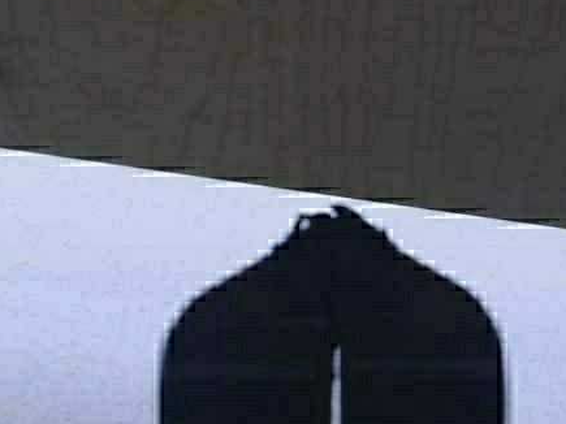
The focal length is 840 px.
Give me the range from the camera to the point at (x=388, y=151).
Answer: 31.5 centimetres.
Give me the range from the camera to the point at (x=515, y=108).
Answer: 28.8 centimetres.
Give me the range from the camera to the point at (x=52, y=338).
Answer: 60.5 centimetres.
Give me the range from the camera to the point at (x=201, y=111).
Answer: 32.2 centimetres.
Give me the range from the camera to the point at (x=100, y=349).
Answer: 59.9 centimetres.
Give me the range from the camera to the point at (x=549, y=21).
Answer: 26.2 centimetres.
